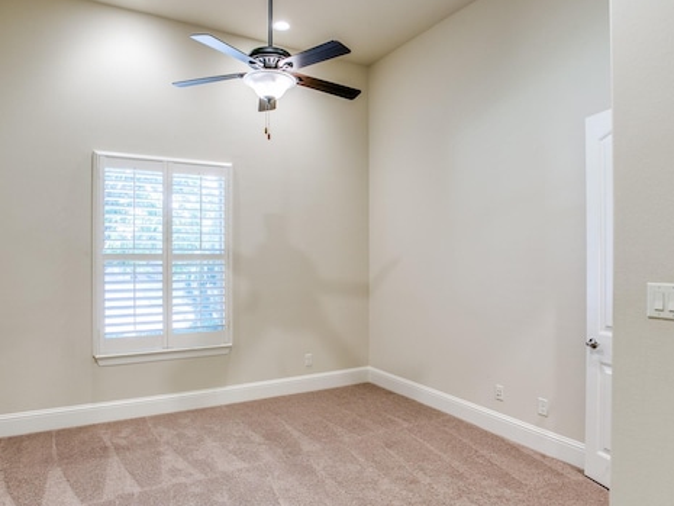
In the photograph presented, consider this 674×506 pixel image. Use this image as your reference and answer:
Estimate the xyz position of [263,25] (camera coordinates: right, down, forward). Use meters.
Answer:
(-0.69, -2.11, 4.32)

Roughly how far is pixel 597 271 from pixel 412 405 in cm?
215

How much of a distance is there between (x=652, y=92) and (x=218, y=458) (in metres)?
3.15

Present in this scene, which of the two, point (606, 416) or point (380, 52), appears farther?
point (380, 52)

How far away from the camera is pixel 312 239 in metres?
4.88

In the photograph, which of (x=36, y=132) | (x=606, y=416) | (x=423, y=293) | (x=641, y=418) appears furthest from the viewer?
(x=423, y=293)

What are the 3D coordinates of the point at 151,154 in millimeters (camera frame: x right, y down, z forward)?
(-1629, -863, 4046)

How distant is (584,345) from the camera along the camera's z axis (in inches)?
122

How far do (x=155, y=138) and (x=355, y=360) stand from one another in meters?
3.05

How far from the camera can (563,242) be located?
3.27 meters

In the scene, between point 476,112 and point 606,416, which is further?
point 476,112

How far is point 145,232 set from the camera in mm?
3953

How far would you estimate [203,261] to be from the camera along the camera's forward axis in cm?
424

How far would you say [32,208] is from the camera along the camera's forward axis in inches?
143

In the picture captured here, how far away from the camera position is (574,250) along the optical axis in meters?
3.19

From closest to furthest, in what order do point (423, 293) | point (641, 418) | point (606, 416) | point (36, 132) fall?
point (641, 418) < point (606, 416) < point (36, 132) < point (423, 293)

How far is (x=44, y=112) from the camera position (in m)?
3.67

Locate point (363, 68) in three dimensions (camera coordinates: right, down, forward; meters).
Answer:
(0.29, -2.06, 5.25)

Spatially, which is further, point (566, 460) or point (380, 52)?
point (380, 52)

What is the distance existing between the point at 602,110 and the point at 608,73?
232mm

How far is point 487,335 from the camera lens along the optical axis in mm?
3820

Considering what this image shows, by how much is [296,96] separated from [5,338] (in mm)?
3381

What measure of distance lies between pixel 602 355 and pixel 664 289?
4.85 feet
